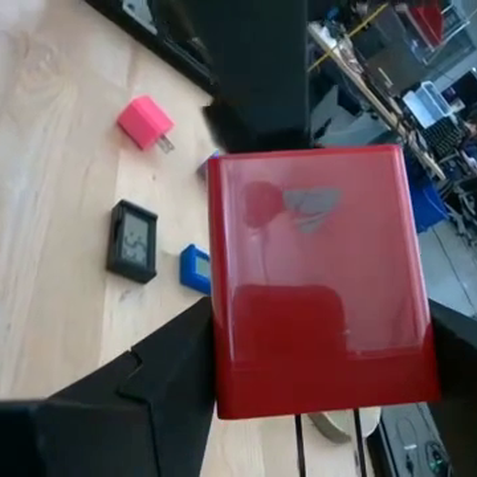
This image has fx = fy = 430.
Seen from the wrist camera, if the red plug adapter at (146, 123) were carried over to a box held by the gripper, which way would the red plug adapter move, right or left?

Right.

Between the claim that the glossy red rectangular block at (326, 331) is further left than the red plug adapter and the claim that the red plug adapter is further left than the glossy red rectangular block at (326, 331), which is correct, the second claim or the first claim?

The second claim.

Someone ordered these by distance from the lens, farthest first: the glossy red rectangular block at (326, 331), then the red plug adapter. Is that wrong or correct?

Wrong.

